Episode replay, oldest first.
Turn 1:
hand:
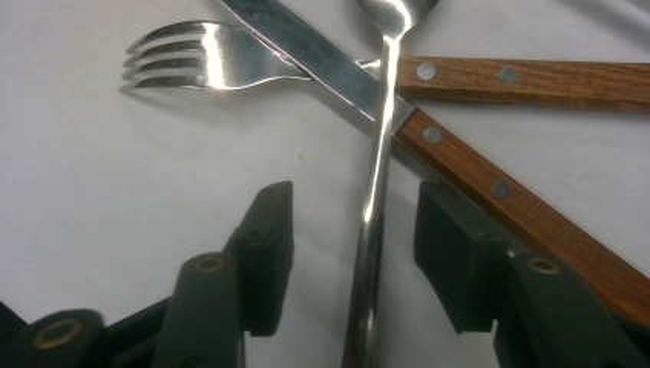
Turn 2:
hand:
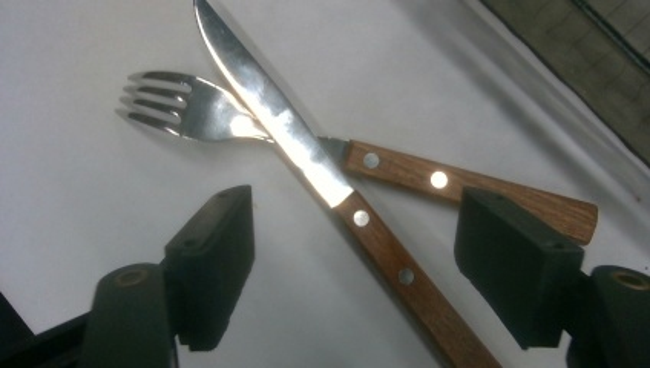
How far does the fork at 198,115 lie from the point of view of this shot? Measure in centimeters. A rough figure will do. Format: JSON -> {"answer_cm": 13}
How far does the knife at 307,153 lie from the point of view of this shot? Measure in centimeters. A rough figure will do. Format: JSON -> {"answer_cm": 13}
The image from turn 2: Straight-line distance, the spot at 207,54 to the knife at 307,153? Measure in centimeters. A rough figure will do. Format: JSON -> {"answer_cm": 7}
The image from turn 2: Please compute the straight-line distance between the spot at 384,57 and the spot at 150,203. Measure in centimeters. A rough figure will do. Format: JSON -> {"answer_cm": 12}
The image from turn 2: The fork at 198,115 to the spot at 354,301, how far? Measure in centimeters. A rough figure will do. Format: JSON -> {"answer_cm": 10}
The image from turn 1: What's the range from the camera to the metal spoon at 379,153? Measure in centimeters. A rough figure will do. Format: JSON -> {"answer_cm": 11}
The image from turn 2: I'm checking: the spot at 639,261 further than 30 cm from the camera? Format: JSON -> {"answer": false}
